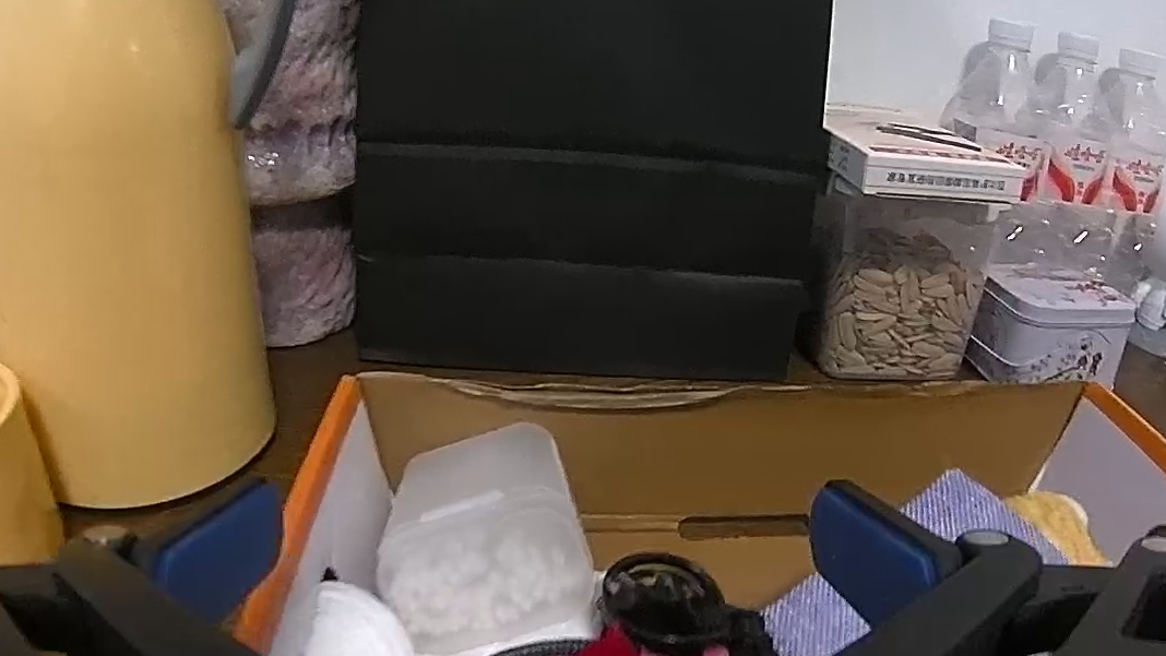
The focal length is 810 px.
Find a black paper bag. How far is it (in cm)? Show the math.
Pixel: (592, 86)
Opposite edges: (356, 69), (824, 96)
Size in the image = √((824 − 356)² + (96 − 69)²) = 469 px
Real size ≈ 24.9 cm
Distance from the camera = focal length × real size ÷ size in the image = 810 × 24.9 ÷ 469 = 43.0 cm
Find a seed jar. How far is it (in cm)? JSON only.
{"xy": [897, 299], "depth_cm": 43.8}
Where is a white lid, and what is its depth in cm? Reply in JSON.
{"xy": [352, 643], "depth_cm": 21.1}
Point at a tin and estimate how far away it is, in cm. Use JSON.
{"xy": [1050, 337], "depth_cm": 42.7}
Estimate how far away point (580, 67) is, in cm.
41.2
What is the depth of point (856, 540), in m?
0.12
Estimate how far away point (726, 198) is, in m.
0.43
